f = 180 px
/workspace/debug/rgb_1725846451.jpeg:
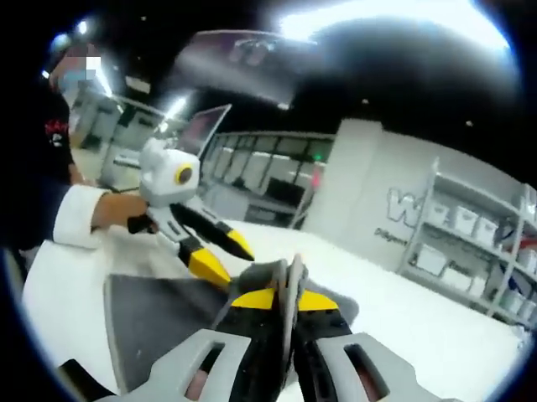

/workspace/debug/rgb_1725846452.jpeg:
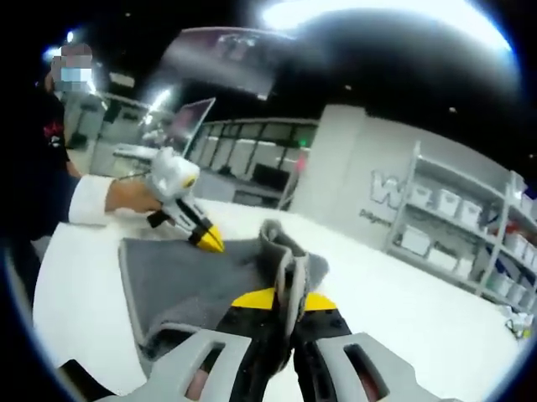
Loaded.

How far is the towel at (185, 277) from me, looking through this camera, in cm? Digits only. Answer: 19.7
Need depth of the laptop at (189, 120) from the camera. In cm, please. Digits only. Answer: 55.5
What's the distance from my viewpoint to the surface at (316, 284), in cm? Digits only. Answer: 29.8
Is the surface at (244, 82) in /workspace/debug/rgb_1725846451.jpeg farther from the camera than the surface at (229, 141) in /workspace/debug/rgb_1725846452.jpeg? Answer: No
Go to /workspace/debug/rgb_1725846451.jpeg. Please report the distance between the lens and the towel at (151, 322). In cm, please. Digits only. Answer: 11.4
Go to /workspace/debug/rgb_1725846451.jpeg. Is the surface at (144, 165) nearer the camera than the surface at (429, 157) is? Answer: Yes
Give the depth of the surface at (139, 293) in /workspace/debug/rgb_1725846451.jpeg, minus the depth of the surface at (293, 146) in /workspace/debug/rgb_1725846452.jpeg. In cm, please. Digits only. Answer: -365.5
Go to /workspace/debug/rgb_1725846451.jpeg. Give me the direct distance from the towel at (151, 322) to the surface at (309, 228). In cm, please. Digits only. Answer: 271.5
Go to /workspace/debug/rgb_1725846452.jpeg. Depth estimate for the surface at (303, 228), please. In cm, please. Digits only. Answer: 83.2
